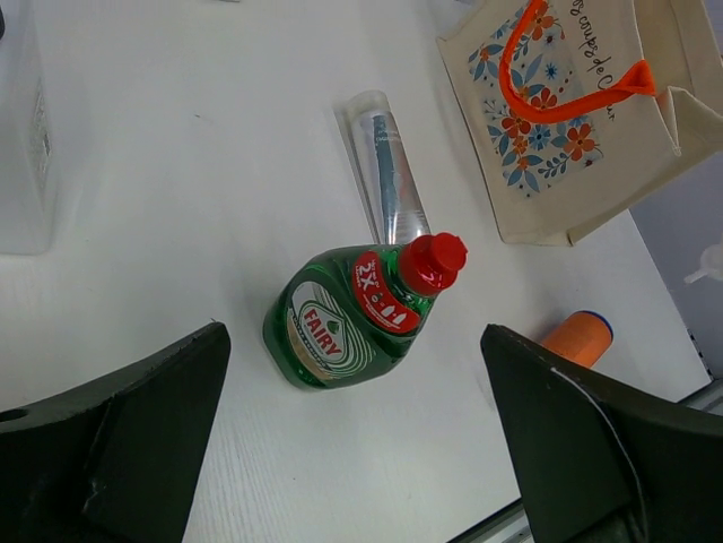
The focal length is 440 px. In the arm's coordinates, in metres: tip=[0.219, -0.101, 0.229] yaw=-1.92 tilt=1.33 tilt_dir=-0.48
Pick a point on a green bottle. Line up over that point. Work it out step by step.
Green bottle: pixel (350, 313)
Spot straight below the gripper: (219, 409)
Error right in the picture ~ 0.042 m
Error up in the picture ~ 0.042 m
Picture right, in the arm's axes = (cos(yaw), sin(yaw)) = (cos(-1.92), sin(-1.92)) = (-0.342, -0.940)
Picture up, in the arm's axes = (-sin(yaw), cos(yaw)) = (0.940, -0.342)
Move = error right * picture right + error up * picture up = 0.042 * (-0.342, -0.940) + 0.042 * (0.940, -0.342) = (0.025, -0.054) m
Target = tip + move = (0.219, -0.101) + (0.025, -0.054) = (0.244, -0.155) m
Length of the move = sqrt(0.025**2 + (-0.054)**2) = 0.060 m
Lined up before moving (within 0.02 m)? 0.060 >= 0.02, so no
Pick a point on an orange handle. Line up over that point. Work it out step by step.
Orange handle: pixel (638, 82)
Spot straight below the gripper: (219, 409)
Error right in the picture ~ 0.289 m
Error up in the picture ~ 0.285 m
Picture right, in the arm's axes = (cos(yaw), sin(yaw)) = (cos(-1.92), sin(-1.92)) = (-0.342, -0.940)
Picture up, in the arm's axes = (-sin(yaw), cos(yaw)) = (0.940, -0.342)
Move = error right * picture right + error up * picture up = 0.289 * (-0.342, -0.940) + 0.285 * (0.940, -0.342) = (0.169, -0.369) m
Target = tip + move = (0.219, -0.101) + (0.169, -0.369) = (0.388, -0.470) m
Length of the move = sqrt(0.169**2 + (-0.369)**2) = 0.406 m
Lined up before moving (within 0.02 m)? 0.406 >= 0.02, so no
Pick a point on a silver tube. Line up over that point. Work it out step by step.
Silver tube: pixel (392, 203)
Spot straight below the gripper: (219, 409)
Error right in the picture ~ 0.142 m
Error up in the picture ~ 0.217 m
Picture right, in the arm's axes = (cos(yaw), sin(yaw)) = (cos(-1.92), sin(-1.92)) = (-0.342, -0.940)
Picture up, in the arm's axes = (-sin(yaw), cos(yaw)) = (0.940, -0.342)
Move = error right * picture right + error up * picture up = 0.142 * (-0.342, -0.940) + 0.217 * (0.940, -0.342) = (0.155, -0.208) m
Target = tip + move = (0.219, -0.101) + (0.155, -0.208) = (0.374, -0.309) m
Length of the move = sqrt(0.155**2 + (-0.208)**2) = 0.259 m
Lined up before moving (within 0.02 m)? 0.259 >= 0.02, so no
